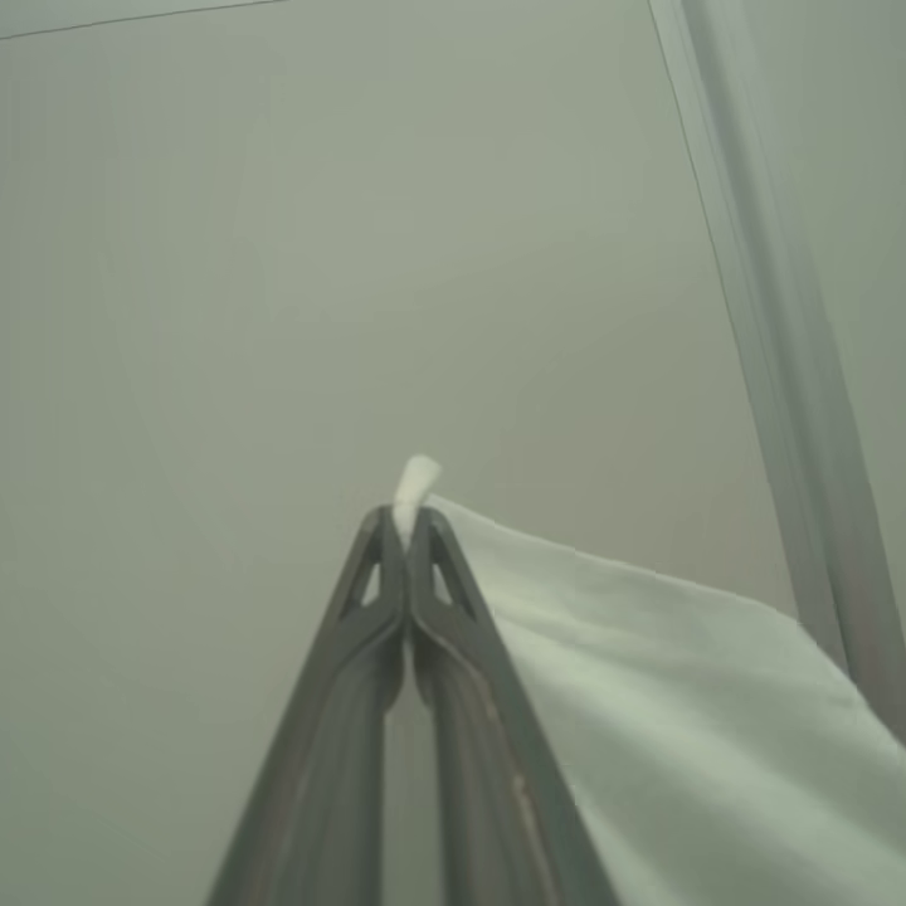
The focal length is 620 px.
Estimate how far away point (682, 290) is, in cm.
41.2
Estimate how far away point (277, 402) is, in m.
0.39
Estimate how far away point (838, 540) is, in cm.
41.2
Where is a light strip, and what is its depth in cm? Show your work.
Location: (792, 415)
Edges: (747, 388), (840, 366)
Size in pixels = √((840 − 747)² + (388 − 366)²) = 96 px
True size ≈ 6.7 cm
Depth = focal length × true size / size in pixels = 620 × 6.7 / 96 = 43.3 cm
